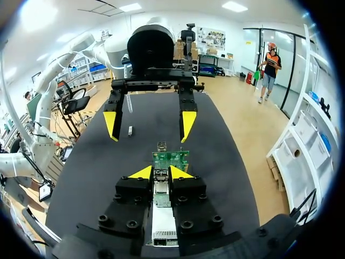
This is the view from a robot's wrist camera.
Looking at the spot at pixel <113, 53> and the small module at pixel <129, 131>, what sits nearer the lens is the spot at pixel <113, 53>.
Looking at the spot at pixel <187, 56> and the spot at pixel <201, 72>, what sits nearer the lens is the spot at pixel <187, 56>.
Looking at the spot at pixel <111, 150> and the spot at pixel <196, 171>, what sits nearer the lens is the spot at pixel <196, 171>.
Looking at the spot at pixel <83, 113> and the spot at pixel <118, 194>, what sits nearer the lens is the spot at pixel <118, 194>.
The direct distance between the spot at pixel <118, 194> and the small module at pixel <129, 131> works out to 15 inches.
